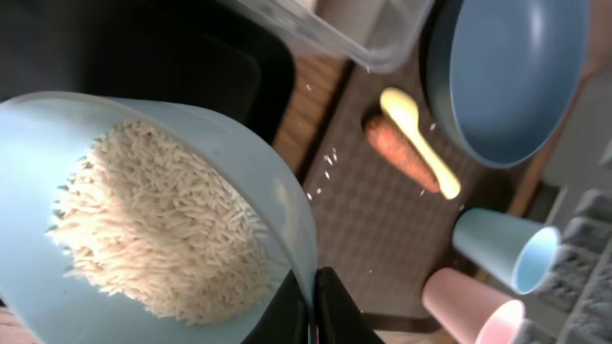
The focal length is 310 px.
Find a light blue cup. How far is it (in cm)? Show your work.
Location: (509, 244)
Endpoints: (496, 276), (512, 216)
Span in the image = √((512 − 496)² + (276 − 216)²) = 62 px
Real span ≈ 6.7 cm
Depth = focal length × real span ÷ span in the image = 310 × 6.7 ÷ 62 = 33.5 cm
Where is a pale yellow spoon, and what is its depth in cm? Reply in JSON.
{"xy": [398, 104], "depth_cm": 28.2}
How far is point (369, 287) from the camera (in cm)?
33.7
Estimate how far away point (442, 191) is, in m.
0.347
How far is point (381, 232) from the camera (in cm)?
32.3
